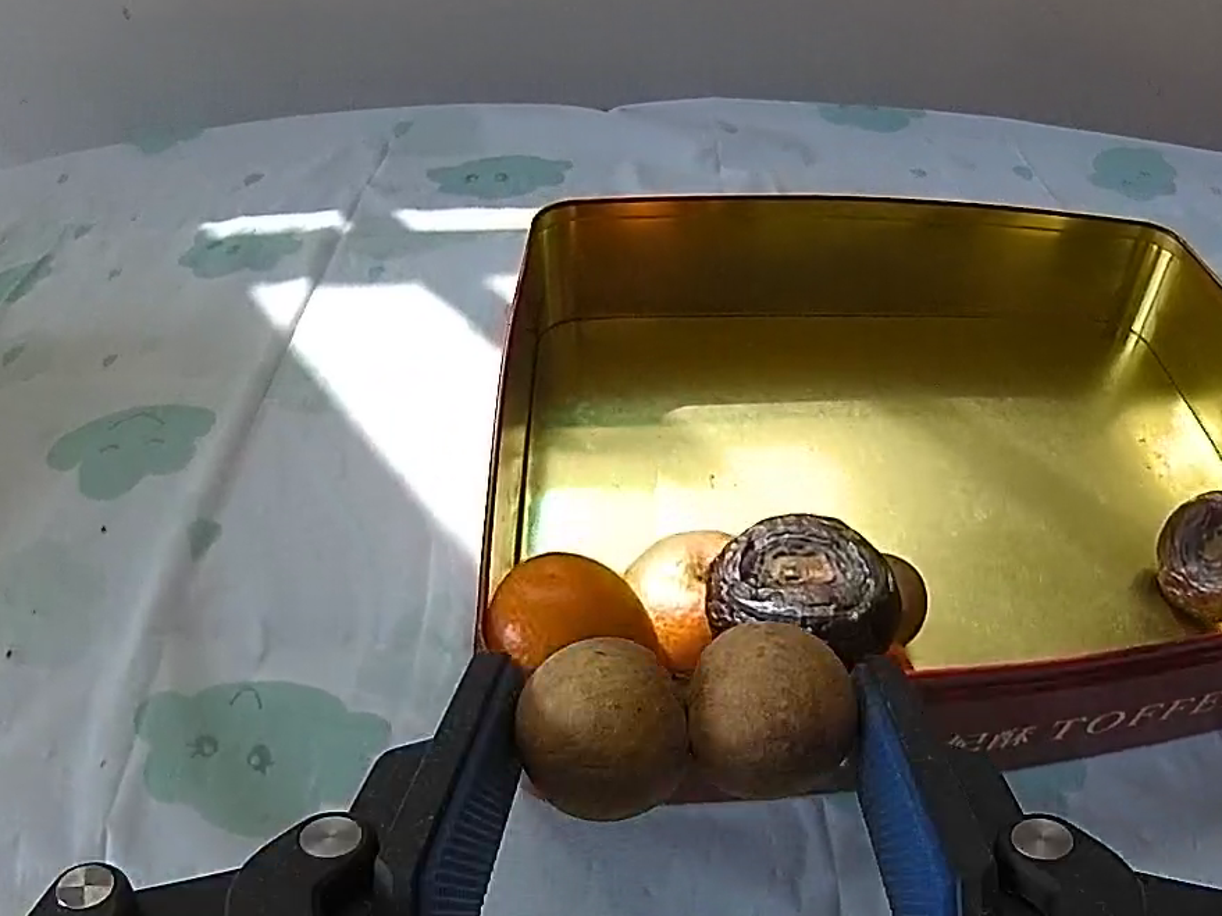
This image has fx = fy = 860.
**Question:** If a cursor moved straight across the picture from right to left, would it pass the dark wrinkled fruit at column 1215, row 548 before the tan fruit at column 597, row 710?
(a) yes
(b) no
**Answer:** a

**Question:** If two balls were rolled at equal speed straight from the camera, one to the tan fruit at column 597, row 710 and one to the dark wrinkled fruit at column 1215, row 548, which object would be hit later, the tan fruit at column 597, row 710 or the dark wrinkled fruit at column 1215, row 548?
(a) the tan fruit
(b) the dark wrinkled fruit
**Answer:** b

